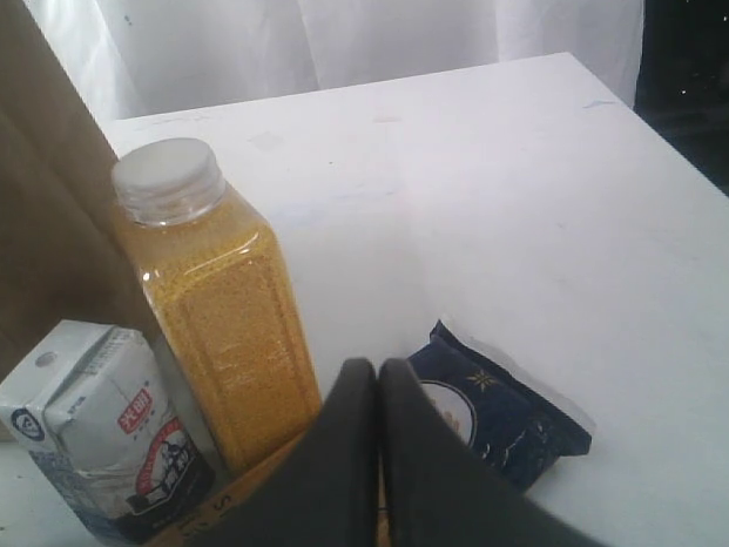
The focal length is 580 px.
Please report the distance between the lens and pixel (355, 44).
Somewhere near 74.2cm.
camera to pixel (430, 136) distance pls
55.3cm, roughly.
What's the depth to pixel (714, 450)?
Pixel (714, 450) sits about 26.6cm away.
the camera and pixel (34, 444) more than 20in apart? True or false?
false
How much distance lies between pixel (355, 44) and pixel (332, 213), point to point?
Around 37.0cm, point to point.
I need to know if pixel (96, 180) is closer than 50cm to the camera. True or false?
true
